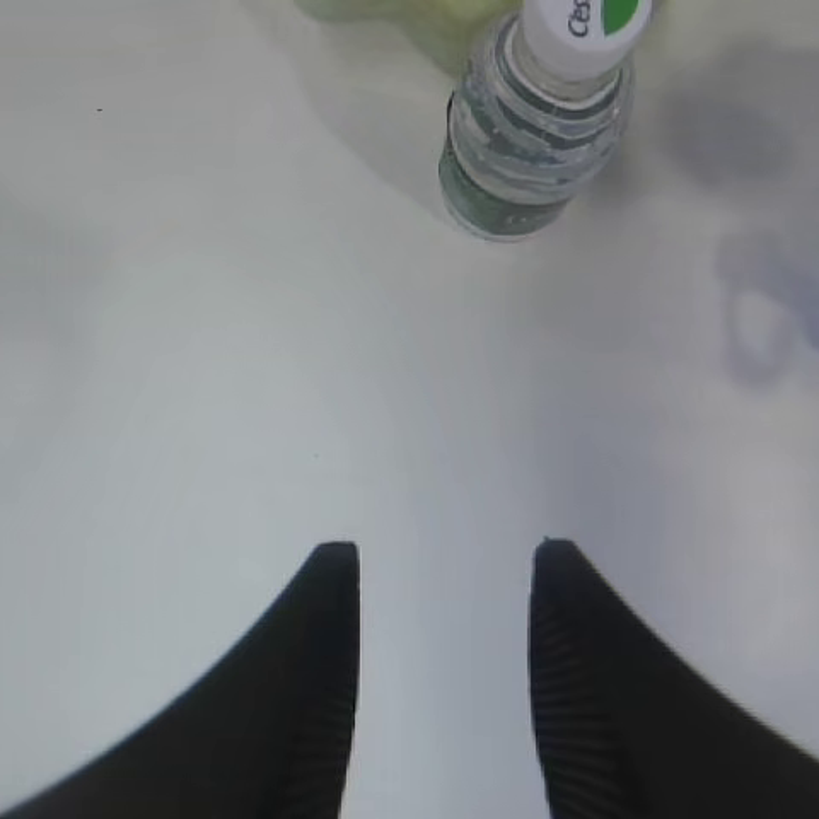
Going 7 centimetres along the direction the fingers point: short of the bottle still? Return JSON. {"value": true}
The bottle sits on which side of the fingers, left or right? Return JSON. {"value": "right"}
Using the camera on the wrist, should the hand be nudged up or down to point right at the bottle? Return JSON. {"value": "up"}
